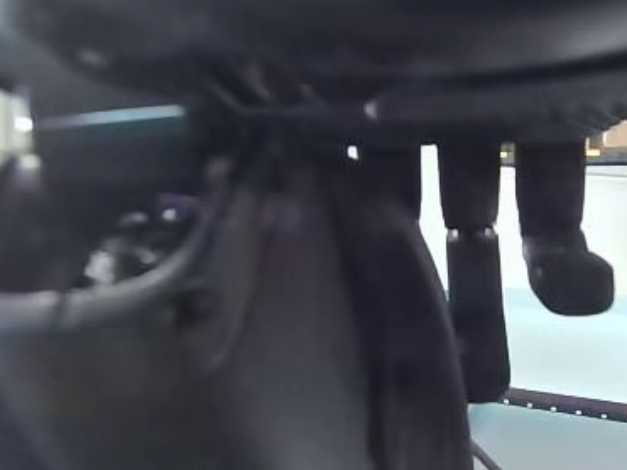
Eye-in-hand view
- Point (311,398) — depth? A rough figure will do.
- Roughly 7 cm
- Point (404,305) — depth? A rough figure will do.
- Roughly 8 cm
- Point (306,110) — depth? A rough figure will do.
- Roughly 6 cm
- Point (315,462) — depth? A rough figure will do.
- Roughly 7 cm
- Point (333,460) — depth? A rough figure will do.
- Roughly 7 cm
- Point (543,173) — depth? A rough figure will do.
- Roughly 11 cm
